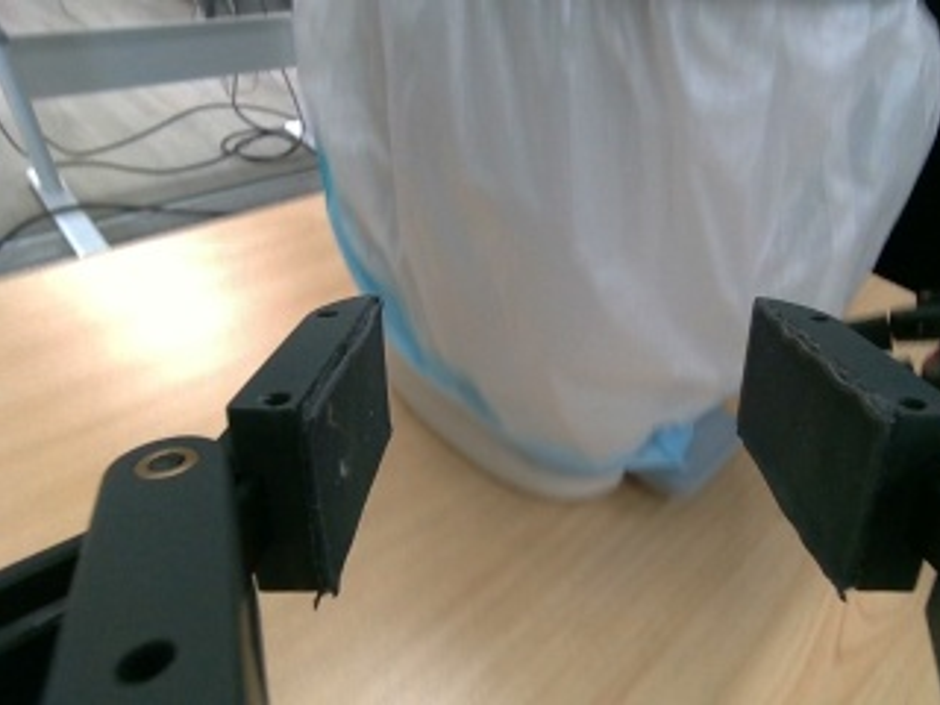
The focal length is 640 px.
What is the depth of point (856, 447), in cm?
7.9
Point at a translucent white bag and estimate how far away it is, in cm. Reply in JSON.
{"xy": [609, 165], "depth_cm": 19.1}
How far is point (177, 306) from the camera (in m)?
0.415
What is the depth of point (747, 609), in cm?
29.9
